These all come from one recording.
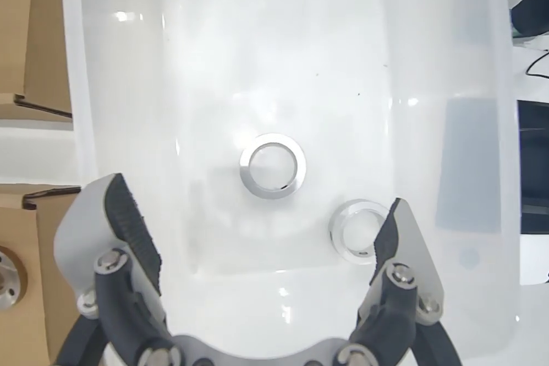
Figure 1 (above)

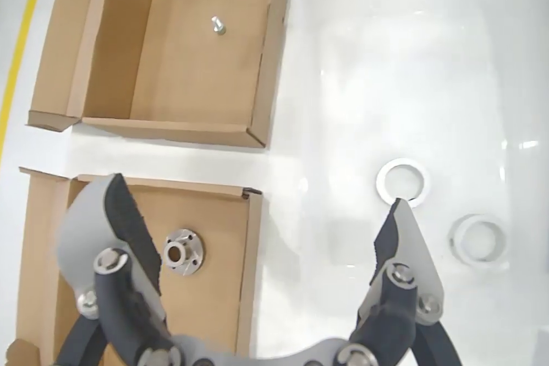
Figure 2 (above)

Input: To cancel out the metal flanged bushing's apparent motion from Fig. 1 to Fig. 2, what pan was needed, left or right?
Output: Left
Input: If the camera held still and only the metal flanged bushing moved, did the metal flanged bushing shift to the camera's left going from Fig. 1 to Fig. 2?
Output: Yes
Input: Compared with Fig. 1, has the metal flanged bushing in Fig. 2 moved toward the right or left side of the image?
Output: Left
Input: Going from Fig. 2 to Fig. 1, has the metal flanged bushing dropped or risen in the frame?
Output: Risen
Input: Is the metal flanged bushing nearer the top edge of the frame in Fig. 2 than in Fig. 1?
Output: No
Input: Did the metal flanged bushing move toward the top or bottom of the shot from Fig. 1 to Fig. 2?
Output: Bottom
